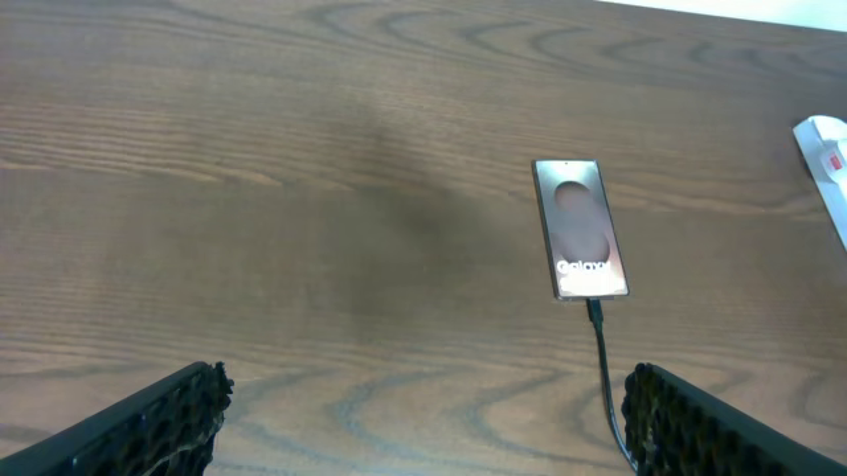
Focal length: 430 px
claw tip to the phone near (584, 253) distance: 398 mm.
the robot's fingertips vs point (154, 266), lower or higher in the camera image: Lower.
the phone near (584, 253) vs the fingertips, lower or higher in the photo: Higher.
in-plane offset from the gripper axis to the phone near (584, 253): 166 mm to the right; 143 mm down.
